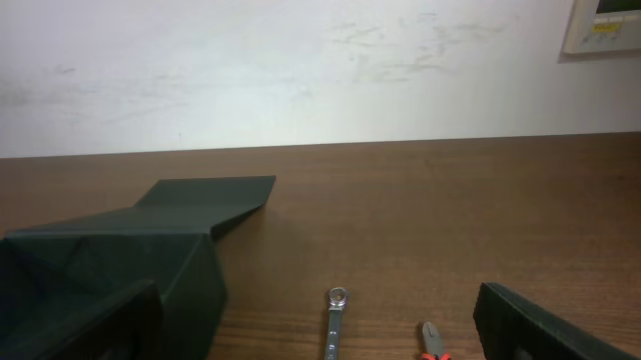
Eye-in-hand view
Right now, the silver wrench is twenty-five centimetres from the gripper tips.
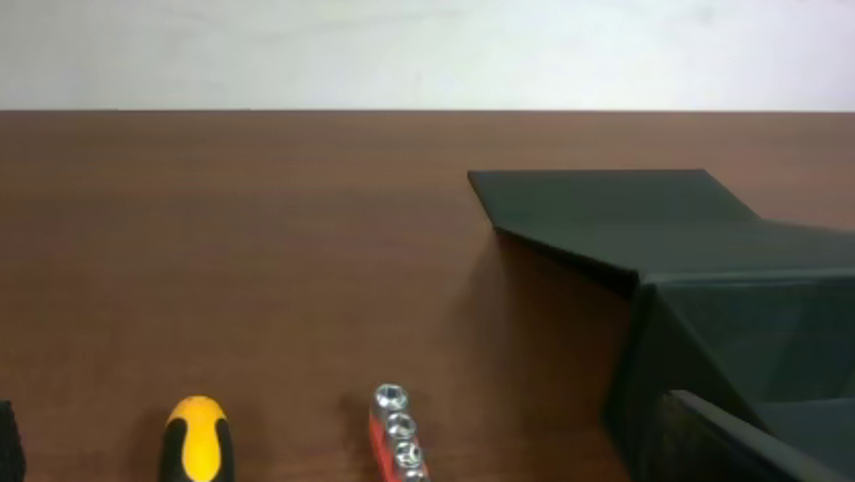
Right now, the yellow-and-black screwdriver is eighteen centimetres from the gripper tips.
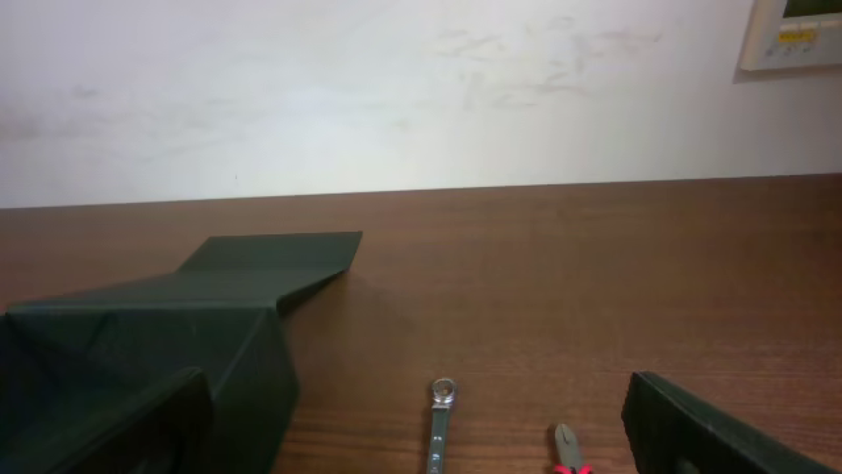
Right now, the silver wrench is twenty-five centimetres from the gripper tips.
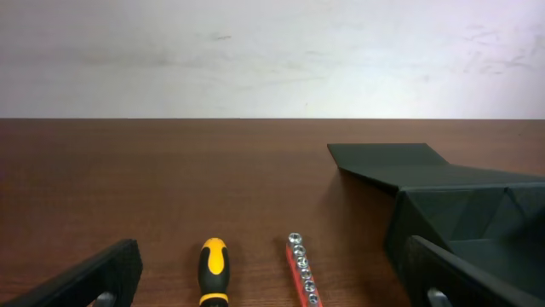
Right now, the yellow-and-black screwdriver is nineteen centimetres from the gripper tips.
